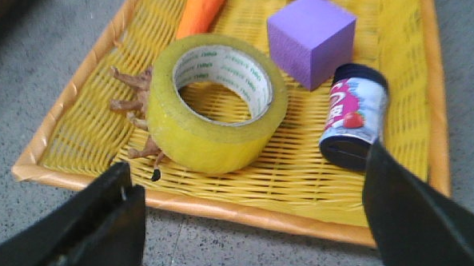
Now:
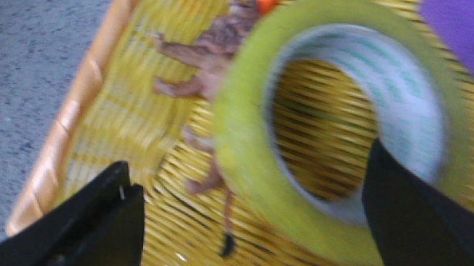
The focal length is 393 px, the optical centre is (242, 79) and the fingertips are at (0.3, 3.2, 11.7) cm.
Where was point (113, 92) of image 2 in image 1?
[83, 103]
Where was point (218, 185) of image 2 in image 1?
[152, 154]
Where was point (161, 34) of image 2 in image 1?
[116, 68]
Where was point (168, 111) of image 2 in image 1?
[118, 122]
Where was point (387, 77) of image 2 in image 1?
[246, 78]
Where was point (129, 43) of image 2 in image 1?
[95, 78]
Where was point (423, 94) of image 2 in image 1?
[261, 77]
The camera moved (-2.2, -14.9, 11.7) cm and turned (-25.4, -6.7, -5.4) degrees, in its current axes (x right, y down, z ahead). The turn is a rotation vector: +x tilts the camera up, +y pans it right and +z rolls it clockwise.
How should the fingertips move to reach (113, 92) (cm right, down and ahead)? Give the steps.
Same point in image 1: (83, 103)
Lens distortion: small
With the camera's turn undone = (83, 103) rotated by (25.4, 6.7, 5.4) degrees = (131, -90)
Parallax in y = -90 - 92 = -182 px
Pixels from centre = -90 - 79 = -169 px
Depth = (focal length * move down - pixels from centre * move ahead) / parallax = (393 * (-14.9) - (-169) * 11.7) / (-182) = (-5855.7 - (-1977.3)) / (-182) = -3878.4 / (-182) = 21.3 cm
Right of the camera = (x - centre x) * depth / focal length = (113 - 242) * 21.3 / 393 = -7.0 cm
Down from the camera = (y - centre y) * depth / focal length = (92 - 79) * 21.3 / 393 = 0.7 cm
Offset = (right, down, depth) - fingertips = (-7.0, 0.7, 21.3) - (0.3, 3.2, 11.7) = (-7.3, -2.5, 9.6) cm
Between the fingers? no
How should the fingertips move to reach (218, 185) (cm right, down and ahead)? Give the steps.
Same point in image 1: (152, 154)
Lens distortion: small
With the camera's turn undone = (152, 154) rotated by (25.4, 6.7, 5.4) degrees = (200, -30)
Parallax in y = -30 - 185 = -215 px
Pixels from centre = -30 - 79 = -109 px
Depth = (focal length * move down - pixels from centre * move ahead) / parallax = (393 * (-14.9) - (-109) * 11.7) / (-215) = (-5855.7 - (-1275.3)) / (-215) = -4580.4 / (-215) = 21.3 cm
Right of the camera = (x - centre x) * depth / focal length = (218 - 242) * 21.3 / 393 = -1.3 cm
Down from the camera = (y - centre y) * depth / focal length = (185 - 79) * 21.3 / 393 = 5.7 cm
Offset = (right, down, depth) - fingertips = (-1.3, 5.7, 21.3) - (0.3, 3.2, 11.7) = (-1.6, 2.5, 9.6) cm
Between the fingers? no
